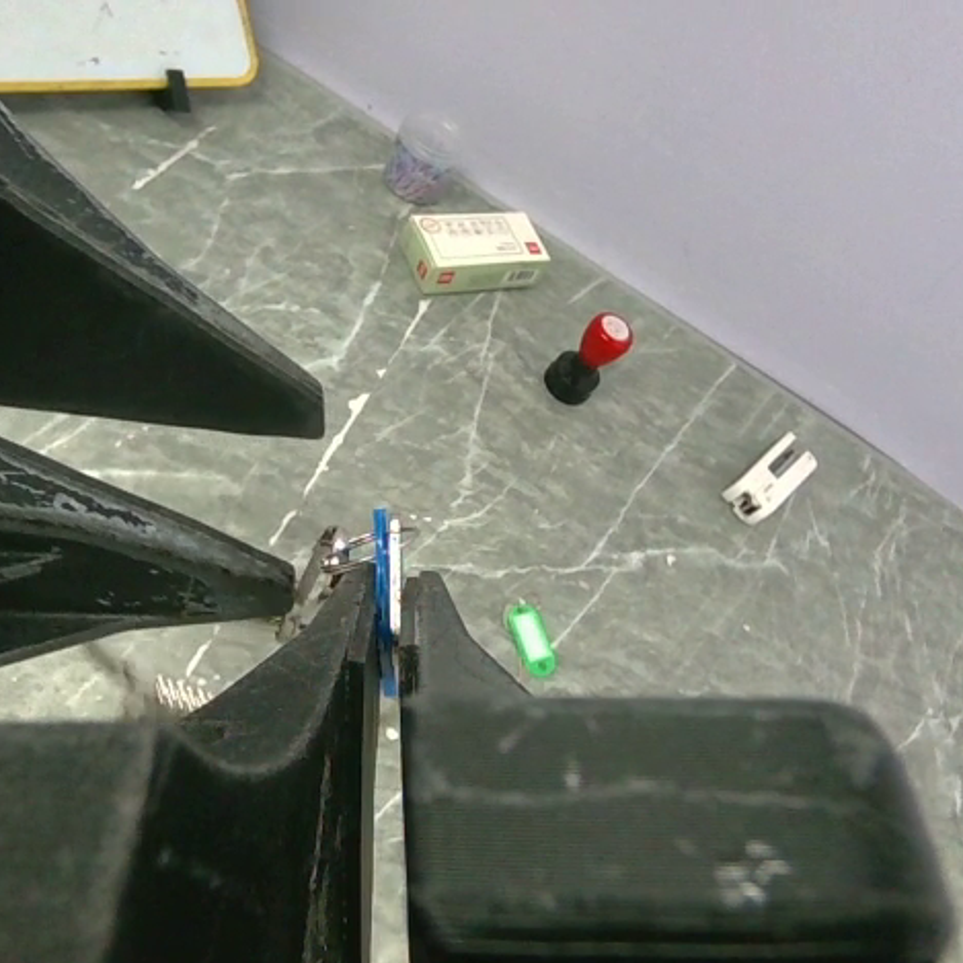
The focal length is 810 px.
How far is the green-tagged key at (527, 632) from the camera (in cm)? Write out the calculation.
Actual size ~ 4.9 cm
Endpoints: (517, 604), (544, 675)
Size in the image = sqrt((544 - 517)**2 + (675 - 604)**2) = 76 px
Distance = focal length * actual size / size in the image = 810 * 4.9 / 76 = 52.2 cm
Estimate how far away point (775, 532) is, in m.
0.672
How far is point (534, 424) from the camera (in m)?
0.626
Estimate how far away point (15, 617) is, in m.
0.130
